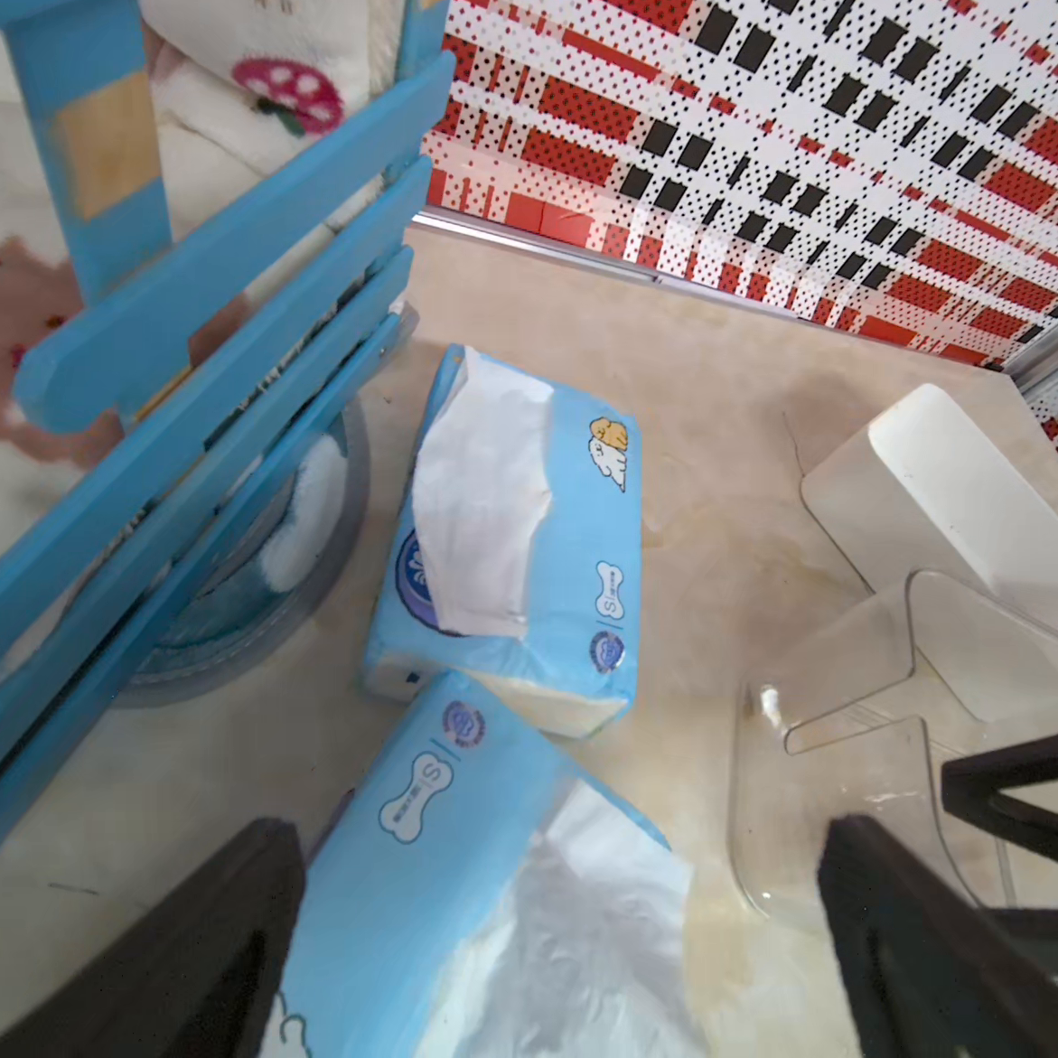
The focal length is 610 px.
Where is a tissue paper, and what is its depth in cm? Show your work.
Position in the image: (483, 495)
Edge pixels: (414, 482), (548, 506)
Size in pixels = sqrt((548 - 414)**2 + (506 - 482)**2) = 136 px
Actual size ~ 5.4 cm
Depth = focal length * actual size / size in pixels = 610 * 5.4 / 136 = 24.2 cm
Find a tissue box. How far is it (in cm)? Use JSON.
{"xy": [561, 676], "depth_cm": 21.4}
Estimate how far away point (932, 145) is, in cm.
46.6
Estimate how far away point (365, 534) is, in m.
0.274
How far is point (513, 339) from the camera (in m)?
0.373
